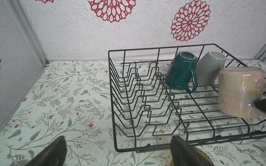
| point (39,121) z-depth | 0.320 metres |
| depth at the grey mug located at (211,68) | 0.409 metres |
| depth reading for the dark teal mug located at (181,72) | 0.386 metres |
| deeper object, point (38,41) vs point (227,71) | Point (38,41) |
